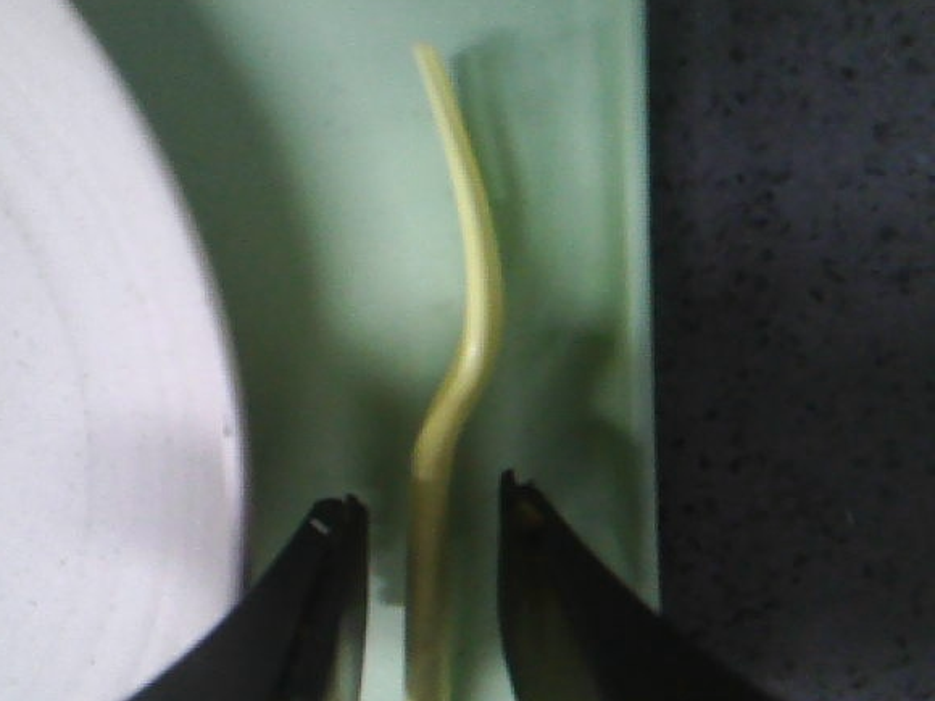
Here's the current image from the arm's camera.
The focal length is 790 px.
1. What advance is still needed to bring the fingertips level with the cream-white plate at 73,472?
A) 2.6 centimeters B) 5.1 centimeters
A
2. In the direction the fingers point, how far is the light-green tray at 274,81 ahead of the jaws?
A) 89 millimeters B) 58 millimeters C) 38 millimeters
C
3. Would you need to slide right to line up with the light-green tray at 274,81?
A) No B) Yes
A
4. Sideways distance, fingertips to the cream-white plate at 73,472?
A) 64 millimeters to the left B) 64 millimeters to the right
A
